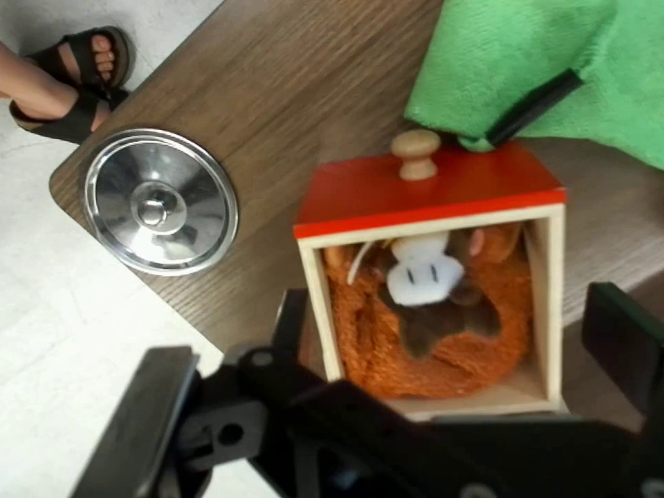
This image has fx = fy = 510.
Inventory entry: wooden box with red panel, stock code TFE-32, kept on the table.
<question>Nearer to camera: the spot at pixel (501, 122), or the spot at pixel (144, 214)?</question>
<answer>the spot at pixel (501, 122)</answer>
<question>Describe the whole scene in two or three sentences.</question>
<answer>A wood-grain table holds a pale wooden box with a red panel and a round wooden knob, and soft brown and orange-brown toys are inside it. A round metal lid lies near the table's corner, and a green cloth with a dark-handled object is at the upper right. Black gripper parts fill the bottom of the view, and someone's sandaled feet are on the pale floor at the upper left.</answer>
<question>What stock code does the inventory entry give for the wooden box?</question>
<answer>TFE-32</answer>
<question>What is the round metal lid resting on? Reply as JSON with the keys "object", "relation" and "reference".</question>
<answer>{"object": "round metal lid", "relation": "on", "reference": "wood-grain table"}</answer>
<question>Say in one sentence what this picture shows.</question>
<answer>A robot gripper is close to a wooden box with a red panel that has soft toys inside, on a wood-grain table with a shiny metal lid and a green cloth.</answer>
